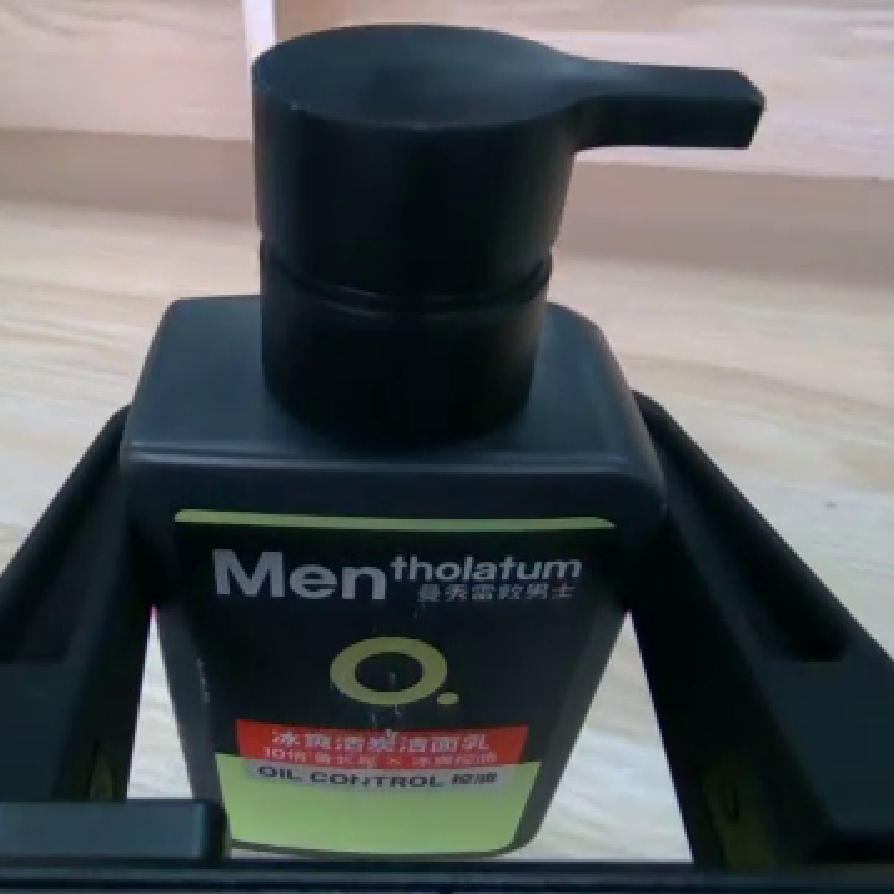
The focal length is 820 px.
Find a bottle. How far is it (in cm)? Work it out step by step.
Position in the image: (393, 478)
Opposite edges: (142, 375), (662, 501)
Size in pixels = sqrt((662 - 142)^2 + (501 - 375)^2) = 535 px
Actual size ≈ 6.1 cm
Depth = focal length * actual size / size in pixels = 820 * 6.1 / 535 = 9.3 cm
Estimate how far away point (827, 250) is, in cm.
37.7
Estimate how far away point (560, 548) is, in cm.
9.2
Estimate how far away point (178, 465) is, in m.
0.088
